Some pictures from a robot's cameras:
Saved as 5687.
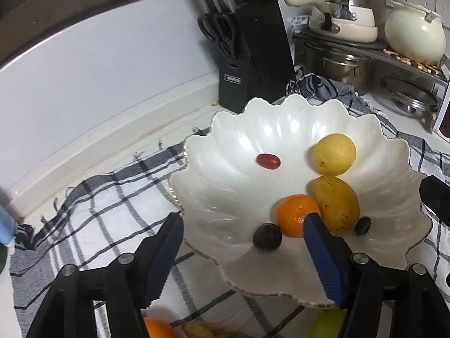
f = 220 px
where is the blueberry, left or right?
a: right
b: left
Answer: a
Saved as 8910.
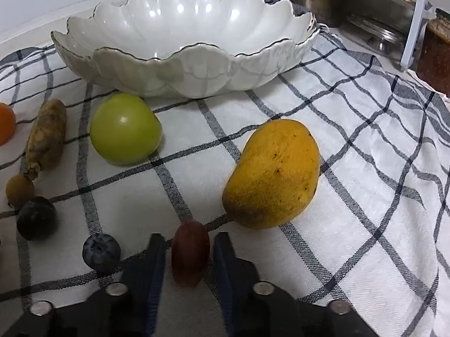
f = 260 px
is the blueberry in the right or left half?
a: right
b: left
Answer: b
